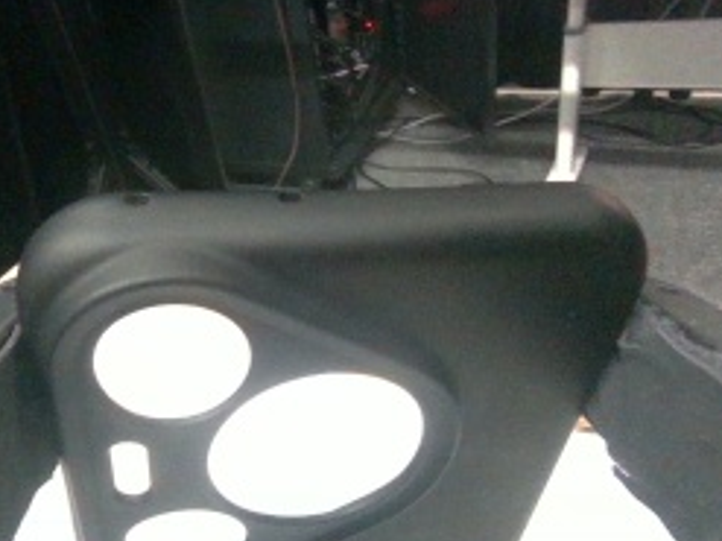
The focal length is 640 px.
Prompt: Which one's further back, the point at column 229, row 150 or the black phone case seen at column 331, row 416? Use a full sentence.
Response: Comparing how far the point at column 229, row 150 and the black phone case seen at column 331, row 416 are from the camera, the farther is the point at column 229, row 150.

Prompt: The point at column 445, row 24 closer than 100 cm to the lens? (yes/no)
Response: no

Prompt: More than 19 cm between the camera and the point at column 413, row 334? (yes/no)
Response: no

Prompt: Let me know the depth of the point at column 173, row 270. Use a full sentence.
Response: The camera sees the point at column 173, row 270 at a depth of 7 cm.

